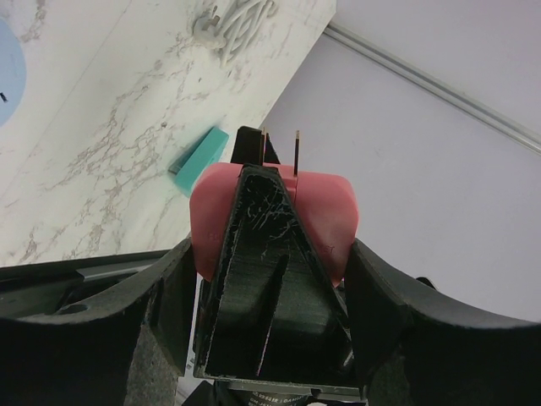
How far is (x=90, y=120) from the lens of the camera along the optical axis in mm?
347

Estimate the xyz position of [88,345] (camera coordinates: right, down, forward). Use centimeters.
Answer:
(-3.2, 2.4, 5.6)

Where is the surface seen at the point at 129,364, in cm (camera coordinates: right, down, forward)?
(-3.2, 3.5, 7.2)

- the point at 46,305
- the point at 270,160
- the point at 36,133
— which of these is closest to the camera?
the point at 270,160

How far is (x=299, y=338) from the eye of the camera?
137 mm

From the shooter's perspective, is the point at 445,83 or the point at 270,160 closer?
the point at 270,160

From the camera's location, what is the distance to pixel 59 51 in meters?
0.275

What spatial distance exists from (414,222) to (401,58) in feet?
1.358

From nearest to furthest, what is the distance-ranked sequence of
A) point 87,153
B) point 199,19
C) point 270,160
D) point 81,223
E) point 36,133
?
point 270,160 < point 36,133 < point 87,153 < point 199,19 < point 81,223

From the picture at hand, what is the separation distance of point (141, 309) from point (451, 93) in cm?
92.7

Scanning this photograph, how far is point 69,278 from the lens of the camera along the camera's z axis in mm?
482

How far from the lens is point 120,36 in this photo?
1.045ft

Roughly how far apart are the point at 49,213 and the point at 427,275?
78.1cm

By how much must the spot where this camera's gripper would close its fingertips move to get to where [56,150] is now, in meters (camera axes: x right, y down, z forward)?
(-0.219, -0.073, 0.180)

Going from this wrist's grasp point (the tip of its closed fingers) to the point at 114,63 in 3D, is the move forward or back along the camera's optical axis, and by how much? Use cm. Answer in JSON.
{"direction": "forward", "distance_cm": 18.2}

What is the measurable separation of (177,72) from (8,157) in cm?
21.8

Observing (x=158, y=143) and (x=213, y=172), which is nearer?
(x=213, y=172)

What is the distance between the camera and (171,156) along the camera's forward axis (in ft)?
1.745

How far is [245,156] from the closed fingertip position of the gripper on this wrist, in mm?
45

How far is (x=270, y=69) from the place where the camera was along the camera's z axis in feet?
2.225

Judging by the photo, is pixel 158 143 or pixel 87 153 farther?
pixel 158 143

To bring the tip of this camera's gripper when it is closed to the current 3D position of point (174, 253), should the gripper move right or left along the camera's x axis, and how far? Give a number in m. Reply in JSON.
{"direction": "left", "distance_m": 0.035}

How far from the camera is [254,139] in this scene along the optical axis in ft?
0.521

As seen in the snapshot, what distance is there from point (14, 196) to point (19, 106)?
9.7 centimetres

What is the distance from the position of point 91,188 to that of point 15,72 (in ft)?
0.643

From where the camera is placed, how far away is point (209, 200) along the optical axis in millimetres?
119

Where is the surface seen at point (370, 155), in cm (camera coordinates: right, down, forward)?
(24.4, -12.5, 84.9)
